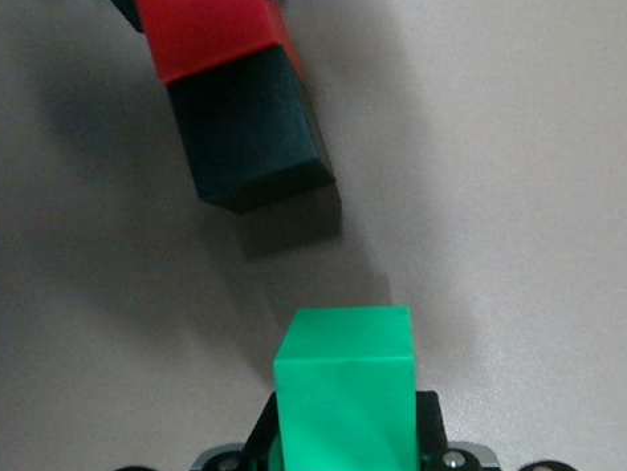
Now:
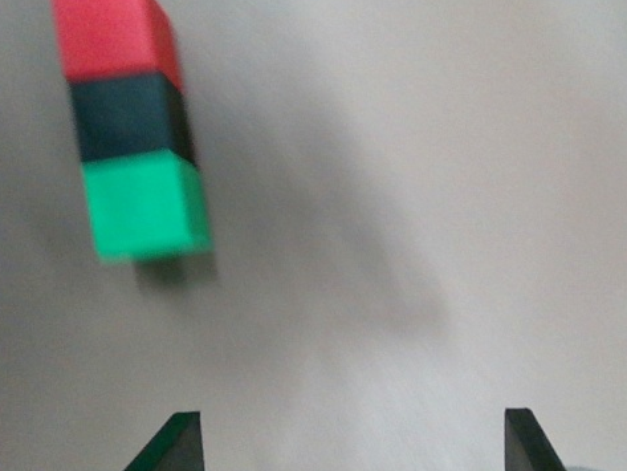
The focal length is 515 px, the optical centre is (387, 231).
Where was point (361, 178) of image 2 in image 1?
[516, 175]
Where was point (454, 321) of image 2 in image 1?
[624, 360]
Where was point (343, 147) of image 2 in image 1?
[496, 135]
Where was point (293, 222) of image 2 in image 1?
[431, 227]
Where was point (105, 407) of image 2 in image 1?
[196, 443]
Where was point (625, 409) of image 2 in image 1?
out of view
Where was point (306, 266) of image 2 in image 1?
[445, 282]
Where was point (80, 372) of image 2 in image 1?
[168, 399]
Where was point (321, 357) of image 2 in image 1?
[458, 397]
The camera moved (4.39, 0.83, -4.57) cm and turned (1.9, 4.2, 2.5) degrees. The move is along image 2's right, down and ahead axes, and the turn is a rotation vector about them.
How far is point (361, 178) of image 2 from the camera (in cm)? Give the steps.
Same point in image 1: (516, 175)
Lens distortion: small
With the camera's turn undone = (516, 175) rotated by (-1.9, -4.2, -2.5) degrees = (474, 188)
Parallax in x = 474 − 361 = 113 px
Pixels from centre = 474 − 387 = 87 px
Depth = (focal length × move right − pixels from centre × move ahead) ÷ parallax = (515 × 4.39 − 87 × (-4.57)) ÷ 113 = (2260.85 − (-397.59)) ÷ 113 = 2658.44 ÷ 113 = 23.5 cm
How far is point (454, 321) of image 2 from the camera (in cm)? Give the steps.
Same point in image 1: (624, 360)
Lens distortion: small
With the camera's turn undone = (624, 360) rotated by (-1.9, -4.2, -2.5) degrees = (587, 365)
Parallax in x = 587 − 454 = 133 px
Pixels from centre = 587 − 387 = 200 px
Depth = (focal length × move right − pixels from centre × move ahead) ÷ parallax = (515 × 4.39 − 200 × (-4.57)) ÷ 133 = (2260.85 − (-914)) ÷ 133 = 3174.85 ÷ 133 = 23.9 cm
